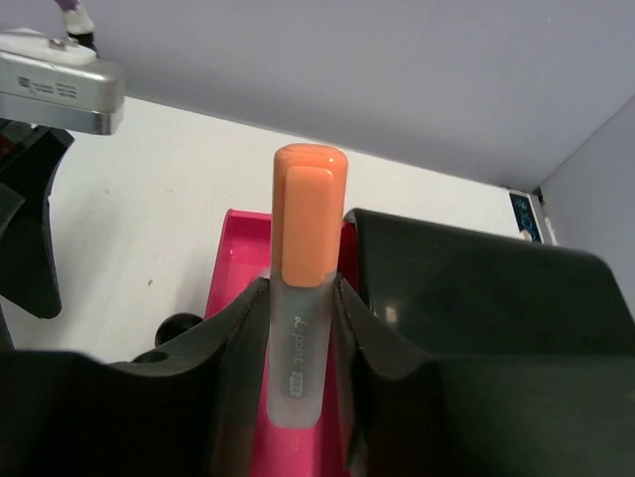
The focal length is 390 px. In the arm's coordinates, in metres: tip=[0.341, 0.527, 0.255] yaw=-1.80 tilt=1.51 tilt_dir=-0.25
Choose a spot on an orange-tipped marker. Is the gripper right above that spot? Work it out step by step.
Orange-tipped marker: at (309, 220)
Spot straight below the gripper: (301, 287)
Error right in the image ≈ -0.006 m, after correcting for the viewing angle (in raw pixels, the point is right of the landing spot)
Error up in the image ≈ 0.005 m
Image right, in the arm's axes = (cos(yaw), sin(yaw)) = (cos(-1.80), sin(-1.80)) = (-0.227, -0.974)
Image up, in the arm's axes = (-sin(yaw), cos(yaw)) = (0.974, -0.227)
Move = error right × image right + error up × image up = -0.006 × (-0.227, -0.974) + 0.005 × (0.974, -0.227) = (0.006, 0.005) m
New position = tip + move = (0.341, 0.527) + (0.006, 0.005) = (0.347, 0.532) m
Length of the move = √(0.006² + 0.005²) = 0.008 m
Lined up (within 0.02 m)? 0.008 < 0.02, so yes
